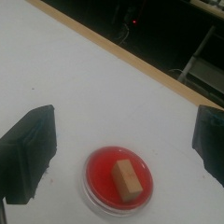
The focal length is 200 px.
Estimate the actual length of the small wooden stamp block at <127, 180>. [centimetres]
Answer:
4.0 cm
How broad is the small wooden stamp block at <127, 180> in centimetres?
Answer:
2.3 cm
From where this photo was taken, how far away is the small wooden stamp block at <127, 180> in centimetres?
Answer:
19.3 cm
